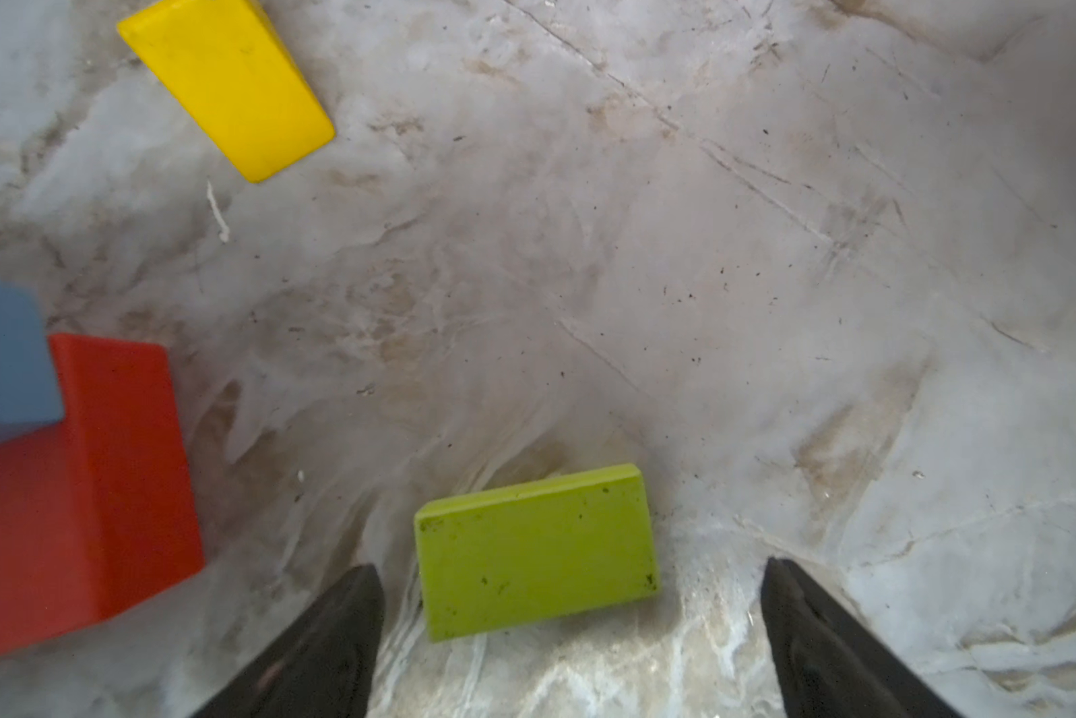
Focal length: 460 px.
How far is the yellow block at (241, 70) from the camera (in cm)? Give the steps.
Real span ≈ 3.0 cm
Edges: (183, 106), (283, 46)
Span in pixels = √((283 − 183)² + (106 − 46)²) = 117 px
Depth = focal length × real span / span in pixels = 460 × 3.0 / 117 = 11.8 cm
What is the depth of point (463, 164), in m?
0.142
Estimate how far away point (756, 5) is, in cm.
15.5
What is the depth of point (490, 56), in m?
0.146
